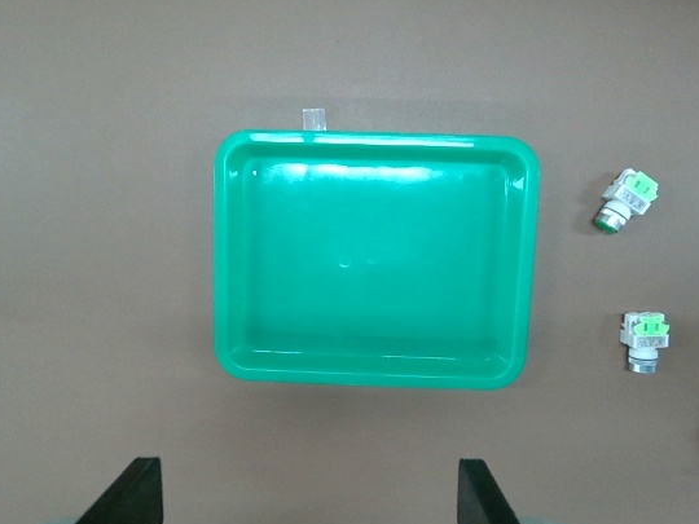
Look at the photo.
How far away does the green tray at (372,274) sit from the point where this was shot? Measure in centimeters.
approx. 55.2cm
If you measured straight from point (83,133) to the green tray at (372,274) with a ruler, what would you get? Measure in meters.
approx. 0.351m
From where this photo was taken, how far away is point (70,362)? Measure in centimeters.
approx. 57.1cm
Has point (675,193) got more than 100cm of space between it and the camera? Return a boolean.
false
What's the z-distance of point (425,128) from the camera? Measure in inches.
approx. 21.2in
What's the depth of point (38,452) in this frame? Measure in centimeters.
approx. 58.2cm
